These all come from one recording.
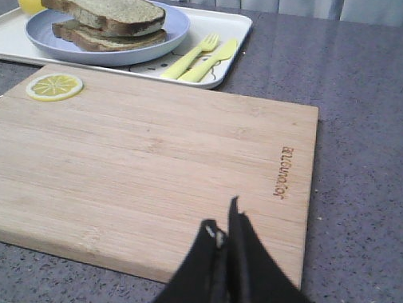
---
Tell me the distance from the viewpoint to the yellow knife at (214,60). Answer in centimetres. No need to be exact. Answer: About 54 centimetres
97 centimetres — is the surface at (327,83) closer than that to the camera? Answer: Yes
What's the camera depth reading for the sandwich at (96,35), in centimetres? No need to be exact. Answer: About 53 centimetres
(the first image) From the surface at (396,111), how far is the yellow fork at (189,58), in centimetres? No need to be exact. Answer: About 27 centimetres
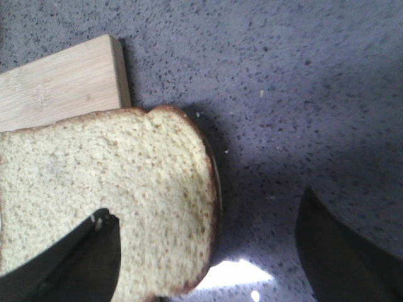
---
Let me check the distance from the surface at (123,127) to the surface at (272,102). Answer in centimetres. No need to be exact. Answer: About 9 centimetres
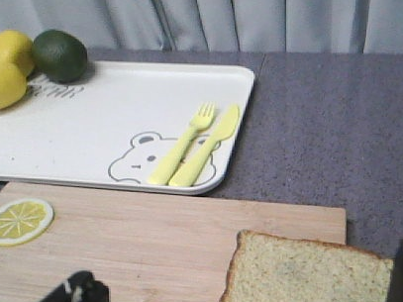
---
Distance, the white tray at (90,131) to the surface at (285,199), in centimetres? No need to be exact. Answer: About 26 centimetres
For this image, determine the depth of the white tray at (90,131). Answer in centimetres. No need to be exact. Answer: About 59 centimetres
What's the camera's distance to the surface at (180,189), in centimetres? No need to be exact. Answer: About 47 centimetres
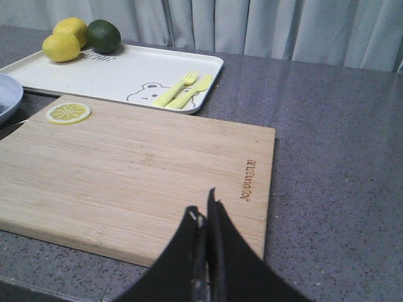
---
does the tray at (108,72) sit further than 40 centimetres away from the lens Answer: Yes
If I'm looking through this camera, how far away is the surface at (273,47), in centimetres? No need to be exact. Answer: About 74 centimetres
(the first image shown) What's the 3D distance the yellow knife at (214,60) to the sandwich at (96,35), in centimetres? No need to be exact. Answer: About 16 centimetres
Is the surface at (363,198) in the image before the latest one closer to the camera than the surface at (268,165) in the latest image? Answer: No
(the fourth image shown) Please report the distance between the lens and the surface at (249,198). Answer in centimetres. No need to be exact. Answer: About 32 centimetres
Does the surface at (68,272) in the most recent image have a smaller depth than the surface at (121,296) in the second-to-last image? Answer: Yes
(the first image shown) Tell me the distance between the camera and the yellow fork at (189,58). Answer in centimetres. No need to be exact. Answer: About 53 centimetres
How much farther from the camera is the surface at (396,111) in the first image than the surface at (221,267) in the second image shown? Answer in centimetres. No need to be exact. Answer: 26 centimetres
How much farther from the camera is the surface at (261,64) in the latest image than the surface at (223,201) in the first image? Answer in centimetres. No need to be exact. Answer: 40 centimetres
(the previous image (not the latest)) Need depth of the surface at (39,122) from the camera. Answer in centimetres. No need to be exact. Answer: About 62 centimetres
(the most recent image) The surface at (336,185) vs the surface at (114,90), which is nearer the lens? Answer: The surface at (336,185)
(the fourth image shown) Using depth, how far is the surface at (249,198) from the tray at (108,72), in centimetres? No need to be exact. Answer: About 43 centimetres
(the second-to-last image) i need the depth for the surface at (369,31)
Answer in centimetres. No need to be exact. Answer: About 69 centimetres
